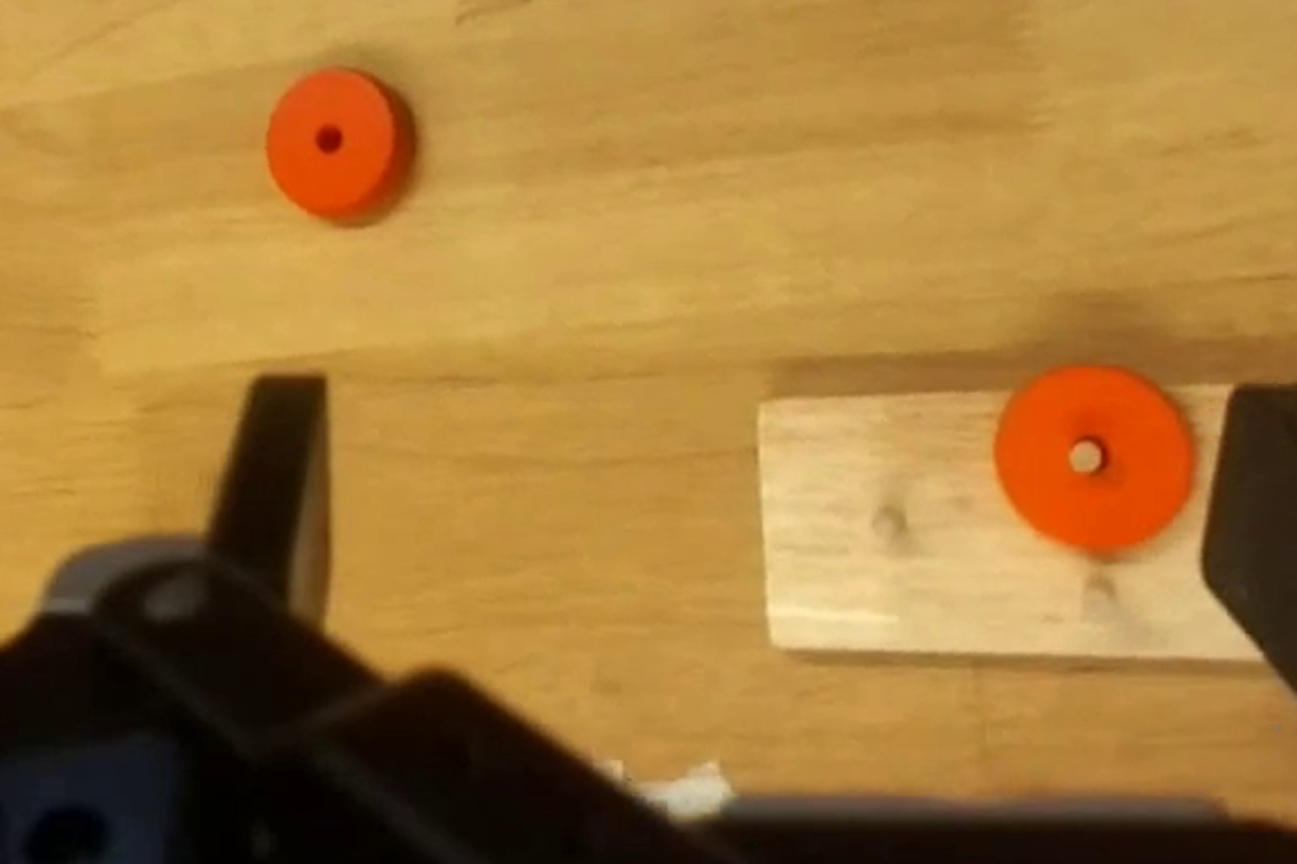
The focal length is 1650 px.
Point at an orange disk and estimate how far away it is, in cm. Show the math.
Position in the image: (1088, 436)
Edges: (1093, 366), (1093, 551)
Size in pixels = 551 − 366 = 185 px
Physical size ≈ 3.7 cm
Distance from the camera = focal length × physical size ÷ size in pixels = 1650 × 3.7 ÷ 185 = 33.0 cm
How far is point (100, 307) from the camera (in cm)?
44.2
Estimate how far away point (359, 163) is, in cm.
40.6
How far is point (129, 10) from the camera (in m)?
0.45
